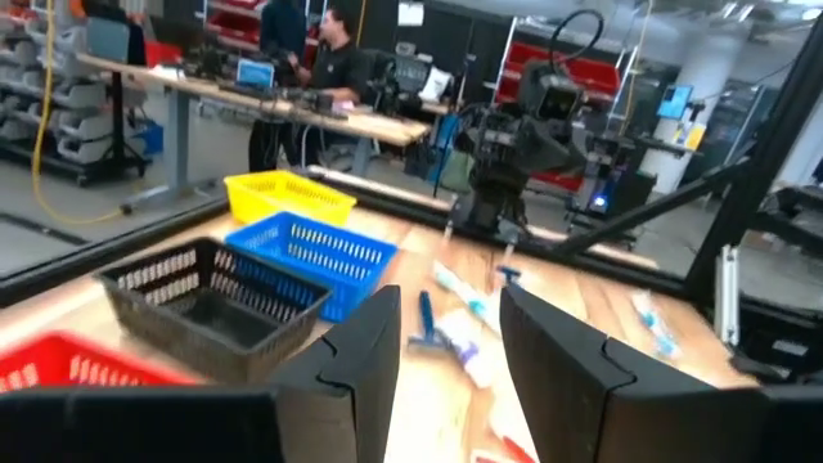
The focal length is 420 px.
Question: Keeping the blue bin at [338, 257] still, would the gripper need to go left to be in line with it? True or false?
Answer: True

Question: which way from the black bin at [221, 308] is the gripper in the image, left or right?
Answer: Right

